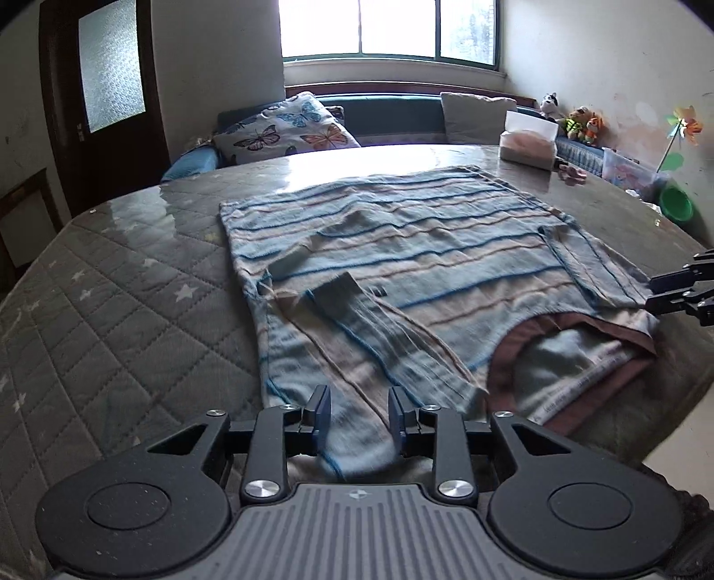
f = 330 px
| the surface at [320, 64] z distance from camera (centimetres) | 203 |
| the surface at [300, 57] z distance from camera (centimetres) | 204 |
| the surface at [237, 309] z distance from camera (centimetres) | 25 |
